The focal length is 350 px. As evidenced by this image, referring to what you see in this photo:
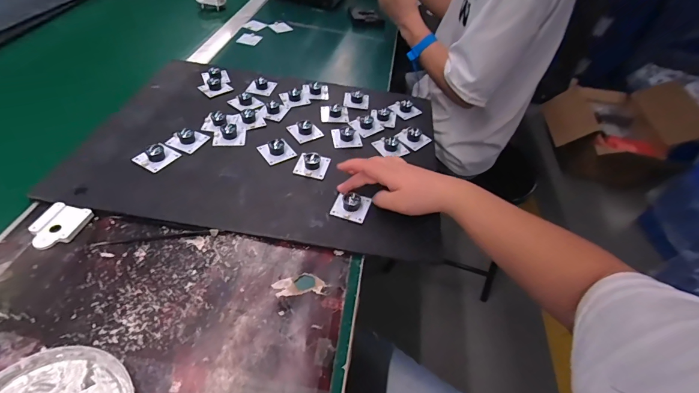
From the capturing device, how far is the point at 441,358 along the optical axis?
102.1 cm

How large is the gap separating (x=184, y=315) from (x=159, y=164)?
218mm

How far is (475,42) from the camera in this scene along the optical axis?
2.104 feet

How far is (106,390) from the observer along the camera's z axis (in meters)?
0.291

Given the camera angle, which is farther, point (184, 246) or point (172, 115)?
point (172, 115)

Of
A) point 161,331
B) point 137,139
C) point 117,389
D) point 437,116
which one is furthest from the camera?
point 437,116

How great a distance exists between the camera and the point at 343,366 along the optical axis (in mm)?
323

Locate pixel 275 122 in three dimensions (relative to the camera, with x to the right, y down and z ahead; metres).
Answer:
(-0.116, -0.117, 0.551)

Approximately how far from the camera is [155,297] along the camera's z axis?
347 millimetres

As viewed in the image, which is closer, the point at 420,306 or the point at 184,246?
the point at 184,246

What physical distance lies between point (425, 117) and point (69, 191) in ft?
1.707

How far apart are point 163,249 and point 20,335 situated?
13.2 centimetres

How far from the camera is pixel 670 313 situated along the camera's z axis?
0.243 metres

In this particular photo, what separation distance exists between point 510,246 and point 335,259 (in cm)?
19.0

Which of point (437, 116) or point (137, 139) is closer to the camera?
point (137, 139)

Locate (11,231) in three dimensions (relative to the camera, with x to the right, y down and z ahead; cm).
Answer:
(-36.4, 3.8, 37.8)

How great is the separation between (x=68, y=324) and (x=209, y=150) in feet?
0.836

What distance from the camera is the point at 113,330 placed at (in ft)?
1.058

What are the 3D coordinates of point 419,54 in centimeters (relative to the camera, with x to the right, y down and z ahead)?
(14.7, -29.9, 73.9)

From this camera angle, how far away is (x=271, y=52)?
74.3 centimetres

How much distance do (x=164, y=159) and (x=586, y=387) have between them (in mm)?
504

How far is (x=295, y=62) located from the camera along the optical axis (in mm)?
736

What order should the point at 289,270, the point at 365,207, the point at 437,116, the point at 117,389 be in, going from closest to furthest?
the point at 117,389
the point at 289,270
the point at 365,207
the point at 437,116
